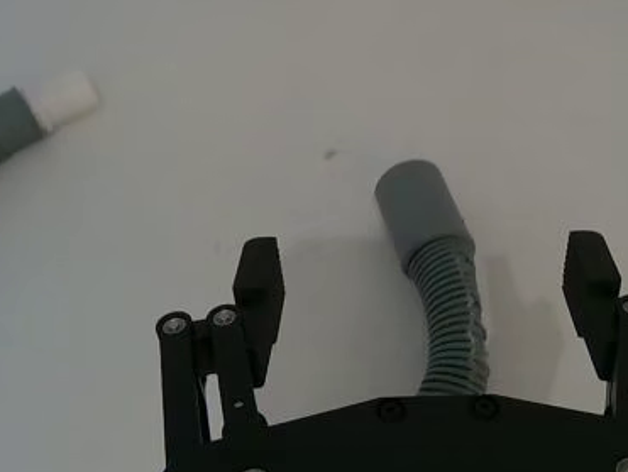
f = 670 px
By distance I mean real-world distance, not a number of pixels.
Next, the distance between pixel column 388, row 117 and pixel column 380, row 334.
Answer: The direct distance between pixel column 388, row 117 and pixel column 380, row 334 works out to 4.4 inches.
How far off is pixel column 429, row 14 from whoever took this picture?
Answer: The z-distance from the camera to pixel column 429, row 14 is 13.6 inches.
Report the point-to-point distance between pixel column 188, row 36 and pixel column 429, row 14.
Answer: Going straight from pixel column 188, row 36 to pixel column 429, row 14 covers 5.1 inches.
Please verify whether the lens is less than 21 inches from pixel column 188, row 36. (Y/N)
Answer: Y.
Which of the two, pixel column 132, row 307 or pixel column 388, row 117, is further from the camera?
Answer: Comparing pixel column 132, row 307 with pixel column 388, row 117, the object at greater depth is pixel column 388, row 117.
